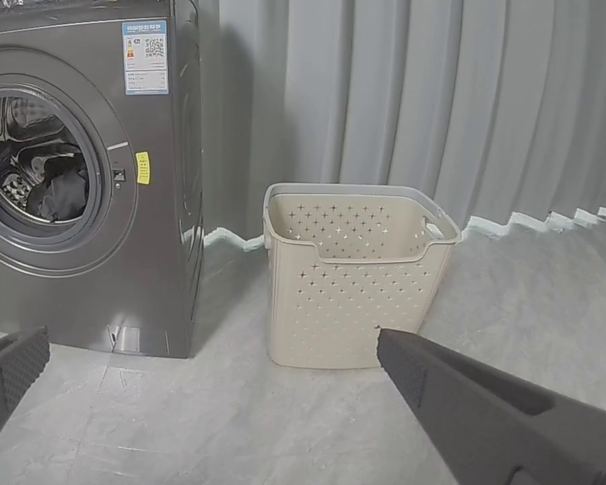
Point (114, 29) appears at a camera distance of 381 millimeters.
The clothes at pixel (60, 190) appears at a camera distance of 620 millimeters.
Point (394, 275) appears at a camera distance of 689 millimeters.
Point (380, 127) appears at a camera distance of 1106 millimeters.
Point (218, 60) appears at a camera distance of 895 millimeters.
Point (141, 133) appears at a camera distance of 474 millimeters.
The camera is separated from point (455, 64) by 1051 millimeters.
